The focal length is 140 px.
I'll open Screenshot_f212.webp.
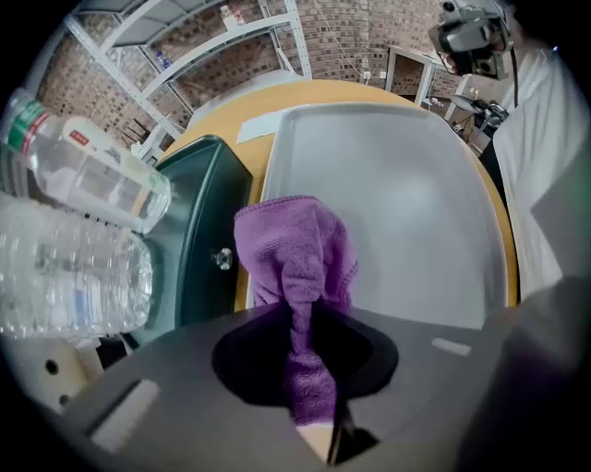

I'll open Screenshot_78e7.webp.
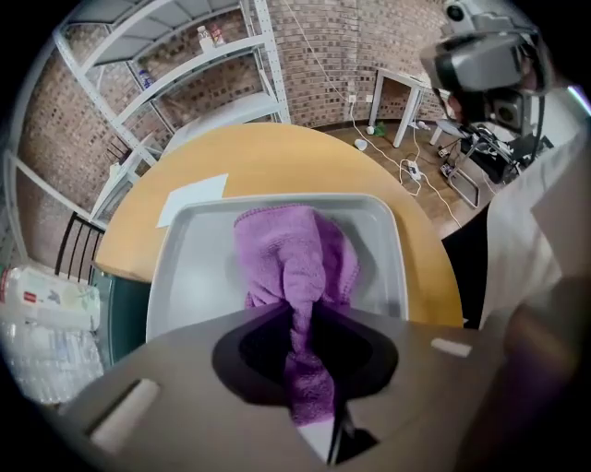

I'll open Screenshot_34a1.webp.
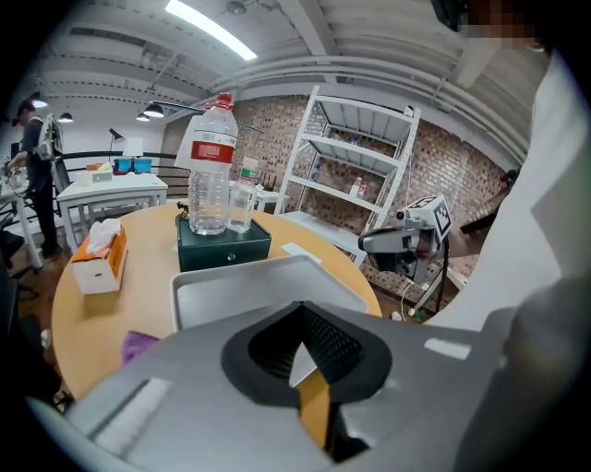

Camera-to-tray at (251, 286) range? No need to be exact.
Approx. 289 millimetres

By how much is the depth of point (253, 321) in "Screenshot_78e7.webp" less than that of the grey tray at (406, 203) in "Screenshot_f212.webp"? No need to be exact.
55 millimetres

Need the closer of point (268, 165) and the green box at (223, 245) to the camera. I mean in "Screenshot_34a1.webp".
The green box at (223, 245)

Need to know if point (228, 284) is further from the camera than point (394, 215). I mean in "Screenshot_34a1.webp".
No

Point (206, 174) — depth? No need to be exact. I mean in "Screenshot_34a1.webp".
Approx. 248 millimetres

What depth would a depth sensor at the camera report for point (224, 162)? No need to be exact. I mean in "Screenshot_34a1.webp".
Approx. 257 millimetres

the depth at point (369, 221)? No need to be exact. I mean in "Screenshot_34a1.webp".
Approx. 1567 millimetres

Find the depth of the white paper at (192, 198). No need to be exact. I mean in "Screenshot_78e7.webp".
Approx. 202 millimetres

